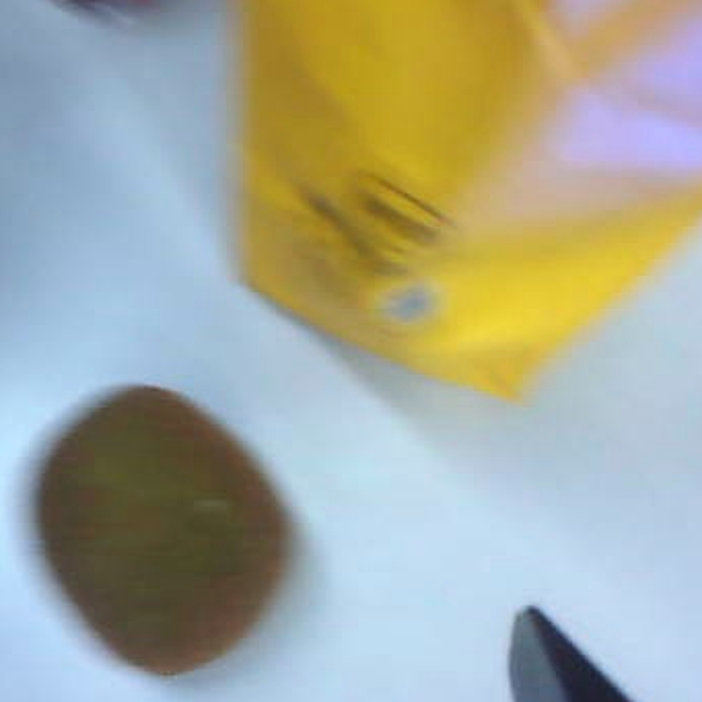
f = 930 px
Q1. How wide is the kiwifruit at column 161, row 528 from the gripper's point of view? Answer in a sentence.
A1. That'd be about 6.7 centimetres.

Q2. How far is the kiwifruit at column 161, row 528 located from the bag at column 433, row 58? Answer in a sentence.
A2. I'd say 13.2 centimetres.

